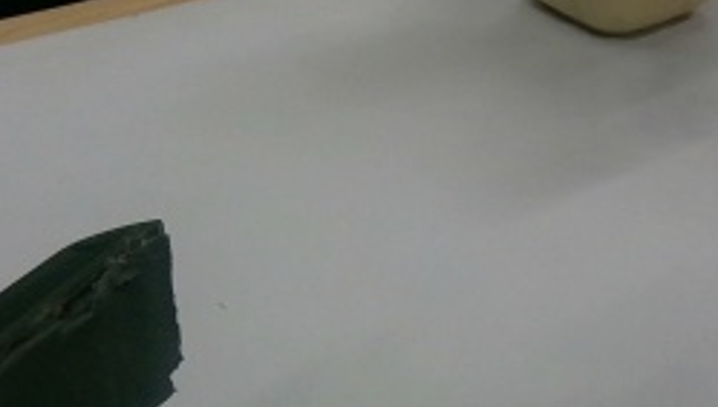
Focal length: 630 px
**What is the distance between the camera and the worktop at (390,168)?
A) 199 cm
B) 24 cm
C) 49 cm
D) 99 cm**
B

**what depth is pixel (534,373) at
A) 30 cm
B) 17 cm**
B

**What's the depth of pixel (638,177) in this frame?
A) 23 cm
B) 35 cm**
A

